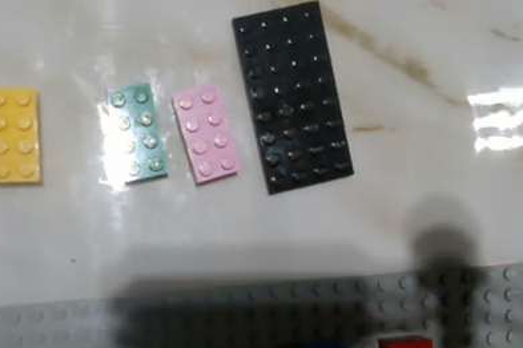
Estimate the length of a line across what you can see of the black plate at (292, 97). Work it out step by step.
Physical size ≈ 3.3 cm
Edge pixels: (249, 107), (336, 88)
Size in pixels = √((336 − 249)² + (107 − 88)²) = 89 px
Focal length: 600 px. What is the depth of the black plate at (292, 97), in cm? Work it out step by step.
Distance from the camera = focal length × physical size / size in pixels = 600 × 3.3 / 89 = 22.2 cm
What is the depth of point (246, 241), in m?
0.22
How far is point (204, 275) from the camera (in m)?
0.22
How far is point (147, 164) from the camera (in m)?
0.21
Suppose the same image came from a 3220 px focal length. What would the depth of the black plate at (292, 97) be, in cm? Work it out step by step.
Distance from the camera = focal length × physical size / size in pixels = 3220 × 3.3 / 89 = 119.4 cm
